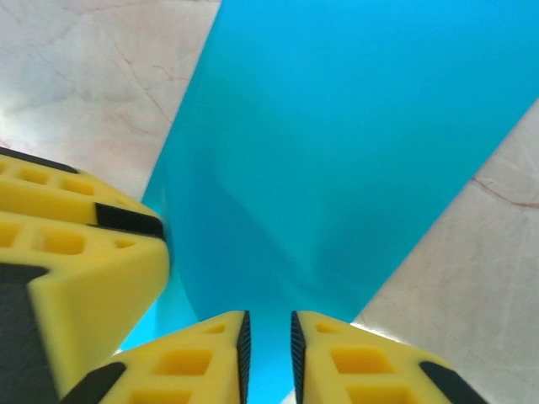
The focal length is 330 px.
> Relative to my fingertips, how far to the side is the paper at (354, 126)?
0.025 m right
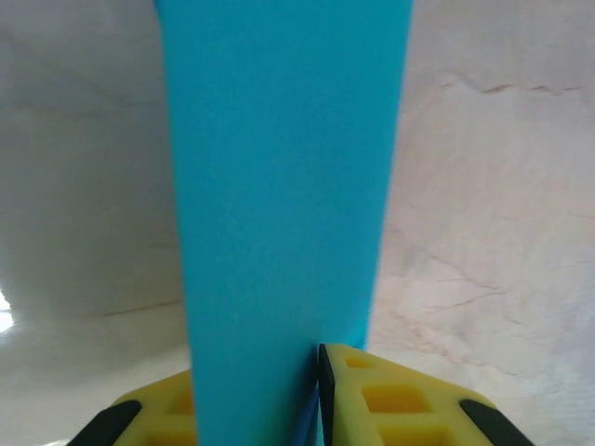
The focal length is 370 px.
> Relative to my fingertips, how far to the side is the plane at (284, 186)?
0.004 m left
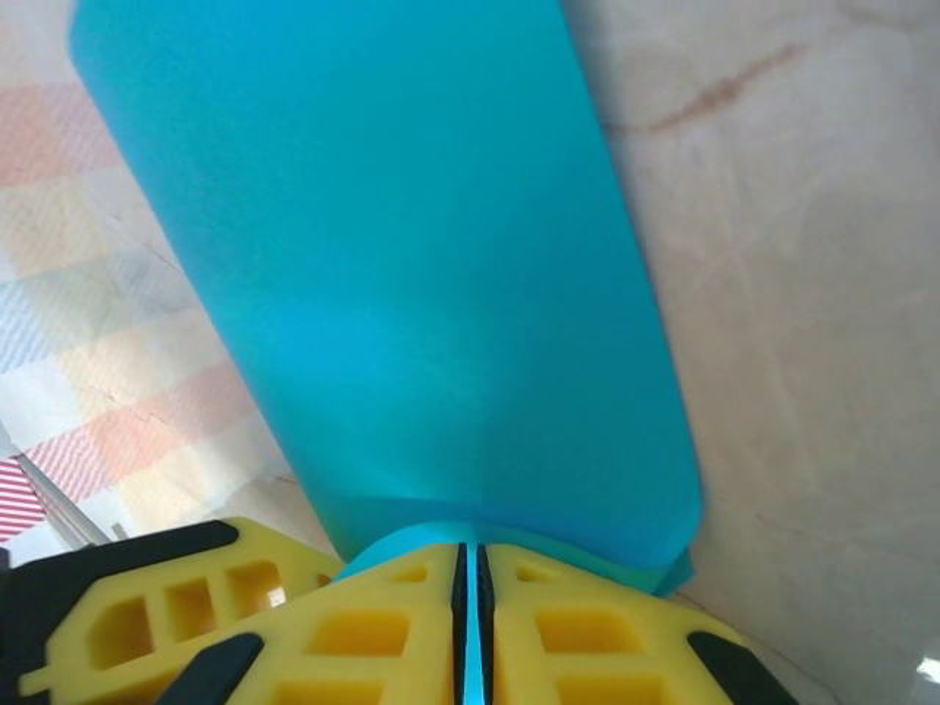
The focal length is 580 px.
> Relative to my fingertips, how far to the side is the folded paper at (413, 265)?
0.008 m left
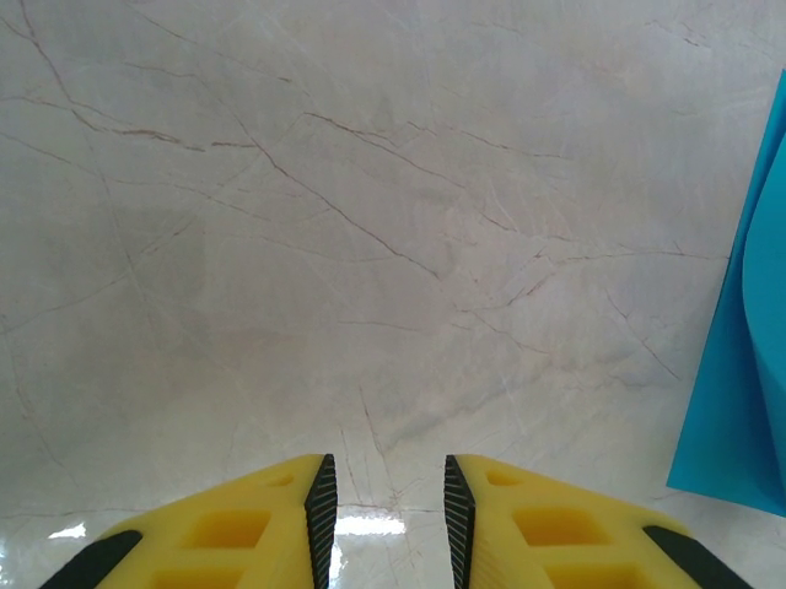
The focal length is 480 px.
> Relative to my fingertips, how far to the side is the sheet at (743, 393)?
0.159 m right
